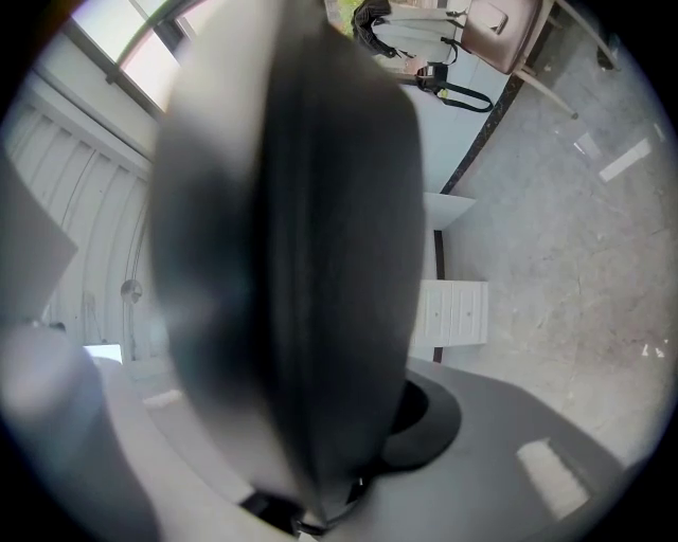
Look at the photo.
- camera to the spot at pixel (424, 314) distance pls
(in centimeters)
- 83.1 cm
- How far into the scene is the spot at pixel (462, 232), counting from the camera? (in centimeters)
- 111.5 cm
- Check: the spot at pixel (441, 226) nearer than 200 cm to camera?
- yes
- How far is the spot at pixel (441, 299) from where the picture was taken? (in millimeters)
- 830 mm
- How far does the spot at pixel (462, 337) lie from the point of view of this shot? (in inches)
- 31.0 in
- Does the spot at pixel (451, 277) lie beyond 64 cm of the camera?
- yes
